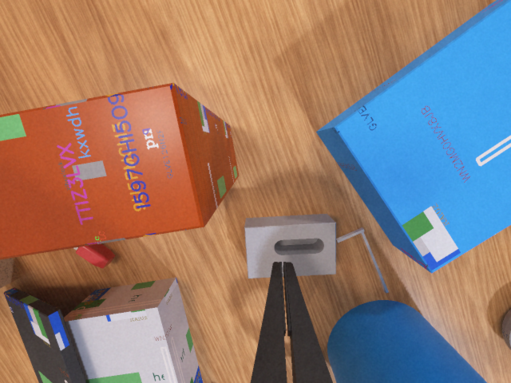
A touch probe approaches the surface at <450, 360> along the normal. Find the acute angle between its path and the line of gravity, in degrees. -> 90
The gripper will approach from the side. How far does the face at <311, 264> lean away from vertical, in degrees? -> 90
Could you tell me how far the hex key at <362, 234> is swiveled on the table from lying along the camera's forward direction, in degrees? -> 29
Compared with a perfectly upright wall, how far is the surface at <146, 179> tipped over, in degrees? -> 90
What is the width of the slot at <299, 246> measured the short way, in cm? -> 1.1
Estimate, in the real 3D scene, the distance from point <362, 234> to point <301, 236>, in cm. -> 5.3
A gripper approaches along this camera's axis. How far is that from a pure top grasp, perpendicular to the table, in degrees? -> 10
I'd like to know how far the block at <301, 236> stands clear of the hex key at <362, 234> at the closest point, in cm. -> 0.6
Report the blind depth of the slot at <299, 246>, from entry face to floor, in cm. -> 1.7
